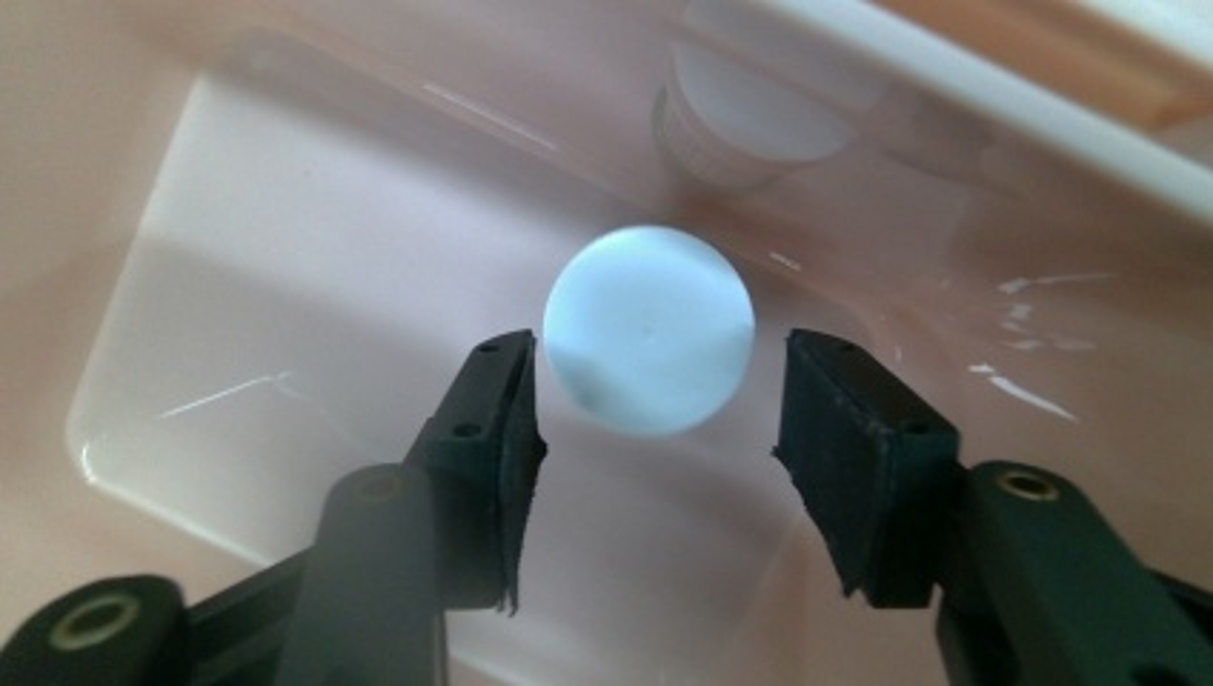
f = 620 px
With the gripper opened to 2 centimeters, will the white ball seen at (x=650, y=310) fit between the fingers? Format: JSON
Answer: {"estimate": false}
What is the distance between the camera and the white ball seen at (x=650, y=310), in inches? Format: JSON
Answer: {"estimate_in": 4.6}
